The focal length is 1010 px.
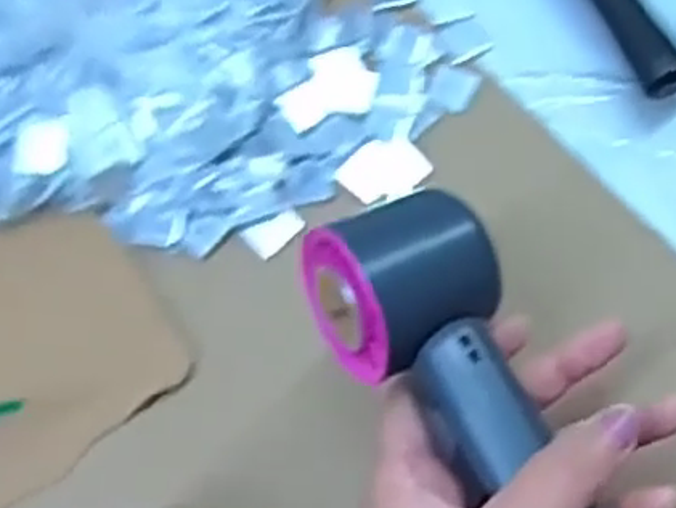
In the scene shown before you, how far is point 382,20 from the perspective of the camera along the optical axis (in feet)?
1.588

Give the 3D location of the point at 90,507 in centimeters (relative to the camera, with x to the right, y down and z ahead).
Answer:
(-9.7, 10.2, 45.1)

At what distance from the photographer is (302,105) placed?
0.475 meters

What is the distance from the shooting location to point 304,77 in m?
0.479

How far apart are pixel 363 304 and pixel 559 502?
89mm

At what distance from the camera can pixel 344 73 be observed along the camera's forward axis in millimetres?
477

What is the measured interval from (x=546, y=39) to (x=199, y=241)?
0.606 ft

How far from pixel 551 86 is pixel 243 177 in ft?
0.484

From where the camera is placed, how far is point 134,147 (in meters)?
0.475

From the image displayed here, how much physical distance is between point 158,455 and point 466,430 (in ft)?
0.540

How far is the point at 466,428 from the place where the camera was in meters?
0.334

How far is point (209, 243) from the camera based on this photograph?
0.467 meters

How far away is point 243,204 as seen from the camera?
46.7 centimetres

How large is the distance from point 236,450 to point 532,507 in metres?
0.174

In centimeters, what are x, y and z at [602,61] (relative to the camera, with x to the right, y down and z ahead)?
(12.5, -9.1, 45.8)

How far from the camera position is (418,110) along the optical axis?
0.467 meters

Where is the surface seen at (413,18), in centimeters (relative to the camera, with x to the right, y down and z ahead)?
(3.6, -11.4, 48.1)
